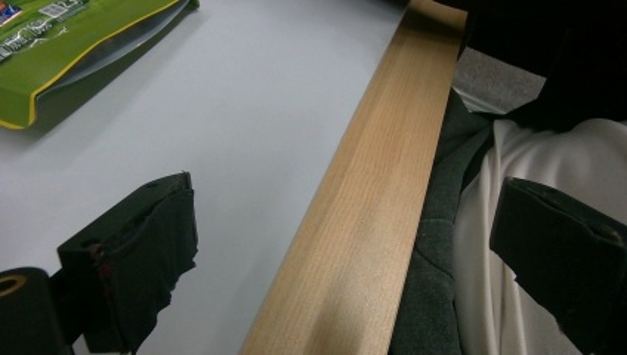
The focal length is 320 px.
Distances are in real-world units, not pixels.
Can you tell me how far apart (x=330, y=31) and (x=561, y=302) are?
20.9cm

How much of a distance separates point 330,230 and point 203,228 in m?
0.063

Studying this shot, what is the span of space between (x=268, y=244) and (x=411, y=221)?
0.278 feet

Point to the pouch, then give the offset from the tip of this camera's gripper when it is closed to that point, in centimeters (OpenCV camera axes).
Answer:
[67, 52], offset (-11.8, -6.3, 2.7)

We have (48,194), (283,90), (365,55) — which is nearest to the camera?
(48,194)

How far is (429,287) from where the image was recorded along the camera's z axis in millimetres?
168

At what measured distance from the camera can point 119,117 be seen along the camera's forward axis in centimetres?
15.5

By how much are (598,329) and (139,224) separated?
0.096 metres

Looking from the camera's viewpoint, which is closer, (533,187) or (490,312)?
(533,187)

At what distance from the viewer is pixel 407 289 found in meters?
0.166

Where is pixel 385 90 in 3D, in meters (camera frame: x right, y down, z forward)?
(0.053, -0.064, 0.236)

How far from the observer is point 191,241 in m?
0.087

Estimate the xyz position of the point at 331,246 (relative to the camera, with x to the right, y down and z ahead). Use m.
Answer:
(0.009, 0.034, 0.160)

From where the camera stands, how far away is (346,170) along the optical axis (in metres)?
0.189

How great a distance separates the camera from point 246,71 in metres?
0.190

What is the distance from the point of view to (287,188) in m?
0.154

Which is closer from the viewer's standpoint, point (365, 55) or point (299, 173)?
point (299, 173)

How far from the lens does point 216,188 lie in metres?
0.146
